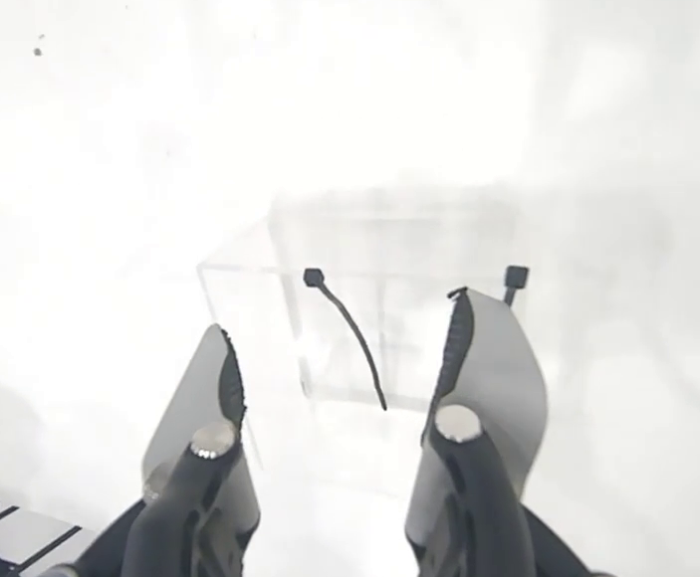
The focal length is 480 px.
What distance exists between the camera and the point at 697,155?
4.69 inches

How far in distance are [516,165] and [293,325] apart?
0.10 meters

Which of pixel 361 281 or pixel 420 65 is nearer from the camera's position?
pixel 420 65

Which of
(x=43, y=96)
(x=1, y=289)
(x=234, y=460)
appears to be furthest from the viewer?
(x=1, y=289)

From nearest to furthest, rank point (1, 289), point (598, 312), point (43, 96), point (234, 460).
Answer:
point (234, 460), point (598, 312), point (43, 96), point (1, 289)

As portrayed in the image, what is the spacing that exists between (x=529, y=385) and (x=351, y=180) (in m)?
0.09

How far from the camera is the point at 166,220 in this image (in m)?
0.18

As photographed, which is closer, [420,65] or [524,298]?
[420,65]

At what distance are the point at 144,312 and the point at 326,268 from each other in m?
0.10

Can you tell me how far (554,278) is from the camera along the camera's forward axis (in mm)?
145

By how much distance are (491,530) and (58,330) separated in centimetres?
25.5

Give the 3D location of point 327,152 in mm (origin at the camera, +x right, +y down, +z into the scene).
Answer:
(-6, -42, 147)

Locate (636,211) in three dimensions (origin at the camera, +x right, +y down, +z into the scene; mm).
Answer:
(80, -21, 129)

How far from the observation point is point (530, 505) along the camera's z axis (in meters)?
0.20

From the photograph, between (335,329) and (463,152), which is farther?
(335,329)

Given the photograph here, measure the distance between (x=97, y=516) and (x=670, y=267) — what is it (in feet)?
1.43

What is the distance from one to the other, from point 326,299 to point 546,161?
0.287 ft

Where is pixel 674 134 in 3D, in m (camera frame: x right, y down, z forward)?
(0.082, -0.038, 0.119)

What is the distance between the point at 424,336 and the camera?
17.1 cm

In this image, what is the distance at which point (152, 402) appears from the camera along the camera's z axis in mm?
249

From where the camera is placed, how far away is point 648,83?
4.53 inches

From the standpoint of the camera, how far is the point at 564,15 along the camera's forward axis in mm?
114

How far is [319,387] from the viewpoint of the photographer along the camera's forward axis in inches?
7.94
